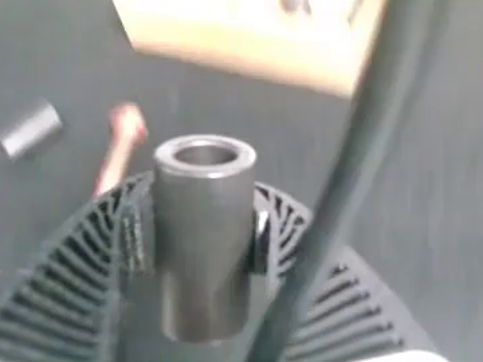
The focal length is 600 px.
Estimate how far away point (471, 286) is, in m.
0.257
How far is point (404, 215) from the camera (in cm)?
28.4
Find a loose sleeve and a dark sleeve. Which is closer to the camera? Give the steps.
Loose sleeve: at (30, 128), depth ≈ 35.9 cm
Dark sleeve: at (201, 242), depth ≈ 11.1 cm
Depths: 11.1 < 35.9
Answer: dark sleeve
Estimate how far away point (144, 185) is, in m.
0.121
